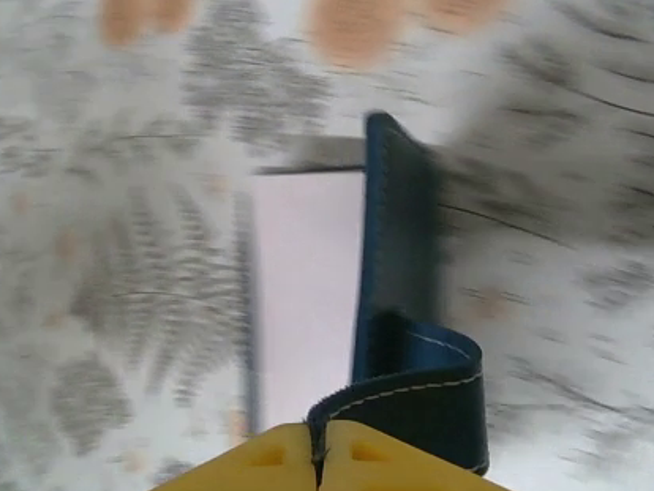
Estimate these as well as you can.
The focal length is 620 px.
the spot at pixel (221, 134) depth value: 10.1 in
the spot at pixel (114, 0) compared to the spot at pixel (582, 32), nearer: the spot at pixel (582, 32)
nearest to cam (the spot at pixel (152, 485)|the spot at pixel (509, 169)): the spot at pixel (509, 169)
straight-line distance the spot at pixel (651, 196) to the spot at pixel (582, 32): 1.9 in
